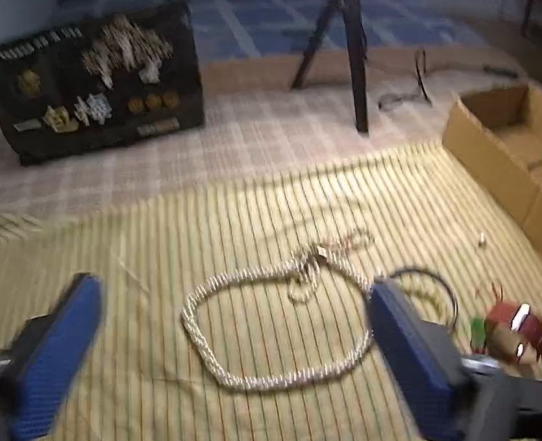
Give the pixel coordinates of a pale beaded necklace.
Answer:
(261,376)

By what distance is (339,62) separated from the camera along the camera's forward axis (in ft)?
1.93

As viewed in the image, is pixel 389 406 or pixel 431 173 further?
pixel 431 173

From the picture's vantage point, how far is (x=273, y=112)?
1.597 feet

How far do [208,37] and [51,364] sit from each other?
0.70 metres

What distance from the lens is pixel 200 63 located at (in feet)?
1.92

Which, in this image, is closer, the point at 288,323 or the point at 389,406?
the point at 389,406

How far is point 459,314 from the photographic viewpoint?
0.30 meters

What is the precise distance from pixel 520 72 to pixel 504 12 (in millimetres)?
1714

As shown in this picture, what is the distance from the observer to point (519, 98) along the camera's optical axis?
1.488ft

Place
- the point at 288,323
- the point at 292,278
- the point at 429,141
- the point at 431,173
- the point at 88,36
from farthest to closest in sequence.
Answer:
the point at 429,141
the point at 431,173
the point at 88,36
the point at 292,278
the point at 288,323

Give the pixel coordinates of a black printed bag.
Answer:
(99, 84)

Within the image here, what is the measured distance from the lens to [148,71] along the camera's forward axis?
39.8cm

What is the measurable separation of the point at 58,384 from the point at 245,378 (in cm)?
20.4

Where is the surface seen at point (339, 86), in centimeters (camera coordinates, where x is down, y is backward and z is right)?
(-18.7, -53.8, 10.0)

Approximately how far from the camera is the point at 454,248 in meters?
0.34

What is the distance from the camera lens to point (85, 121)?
0.39 metres

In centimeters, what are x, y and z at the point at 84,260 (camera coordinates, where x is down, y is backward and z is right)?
(3.8, -32.2, -16.1)

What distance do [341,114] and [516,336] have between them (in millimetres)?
336

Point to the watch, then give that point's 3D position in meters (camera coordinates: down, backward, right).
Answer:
[518,330], at (0.082, -0.238, 0.176)
